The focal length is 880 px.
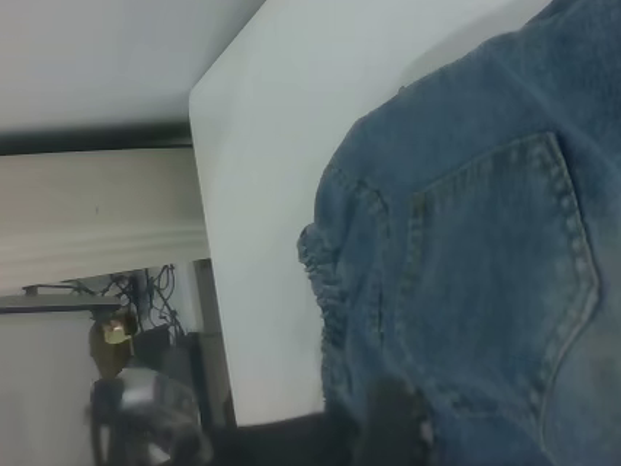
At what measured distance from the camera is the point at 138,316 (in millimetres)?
2354

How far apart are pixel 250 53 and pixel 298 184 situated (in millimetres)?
138

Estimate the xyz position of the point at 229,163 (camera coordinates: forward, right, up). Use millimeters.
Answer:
(819, -76, 64)

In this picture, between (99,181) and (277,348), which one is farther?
(99,181)

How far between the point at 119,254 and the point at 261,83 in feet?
1.242

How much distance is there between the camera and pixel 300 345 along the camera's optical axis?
2.240ft

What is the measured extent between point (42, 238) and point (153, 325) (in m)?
1.229

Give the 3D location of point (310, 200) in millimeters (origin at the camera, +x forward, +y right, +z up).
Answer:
(620, 0, 23)

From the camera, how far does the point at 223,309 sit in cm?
90.6

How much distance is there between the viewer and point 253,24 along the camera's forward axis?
69.6 cm

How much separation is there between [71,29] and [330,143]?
269 mm

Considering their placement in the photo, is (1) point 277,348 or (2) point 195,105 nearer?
(1) point 277,348

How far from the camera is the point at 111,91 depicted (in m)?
0.877

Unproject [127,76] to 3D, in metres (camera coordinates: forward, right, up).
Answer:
(0.844, -0.176, 0.150)

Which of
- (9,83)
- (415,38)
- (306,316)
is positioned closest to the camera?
(415,38)

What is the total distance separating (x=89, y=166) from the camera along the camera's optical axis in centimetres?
97.7

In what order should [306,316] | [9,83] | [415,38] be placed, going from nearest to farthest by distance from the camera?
[415,38], [306,316], [9,83]

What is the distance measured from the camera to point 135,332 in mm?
2437

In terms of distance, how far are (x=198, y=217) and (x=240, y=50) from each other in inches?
12.91

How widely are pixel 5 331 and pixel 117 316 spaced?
577mm

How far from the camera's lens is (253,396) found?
83.5cm

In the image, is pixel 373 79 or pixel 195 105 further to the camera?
pixel 195 105

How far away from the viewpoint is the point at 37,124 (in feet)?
3.112
